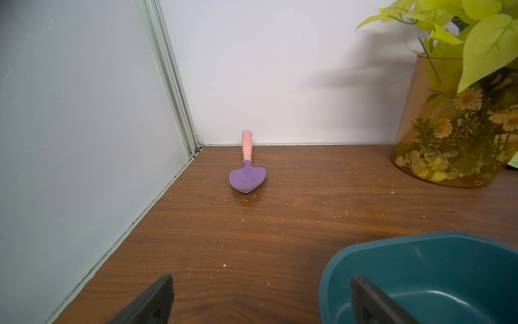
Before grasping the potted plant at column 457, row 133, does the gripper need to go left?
no
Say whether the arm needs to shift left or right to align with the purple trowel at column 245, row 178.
For the purple trowel at column 245, row 178, it's left.
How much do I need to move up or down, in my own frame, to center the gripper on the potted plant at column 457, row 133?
Looks like 0.021 m up.
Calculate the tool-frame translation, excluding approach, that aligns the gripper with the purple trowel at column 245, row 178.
Move 0.026 m left and 0.077 m down.
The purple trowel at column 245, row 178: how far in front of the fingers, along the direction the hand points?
Looks like 0.250 m.
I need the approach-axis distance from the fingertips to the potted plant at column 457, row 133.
Still 0.197 m.
